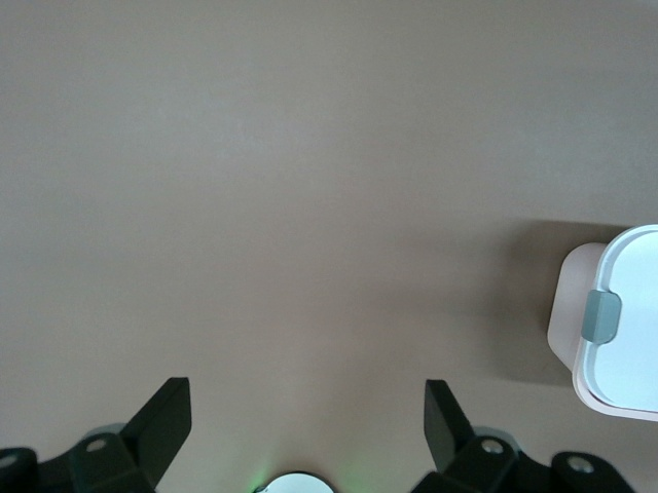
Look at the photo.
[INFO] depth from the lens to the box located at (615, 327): 19 in
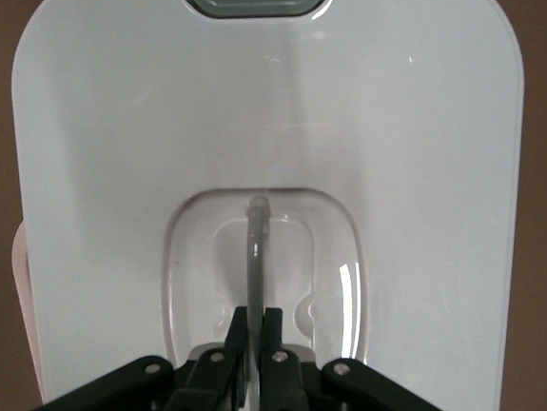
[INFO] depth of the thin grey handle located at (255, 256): 6 in
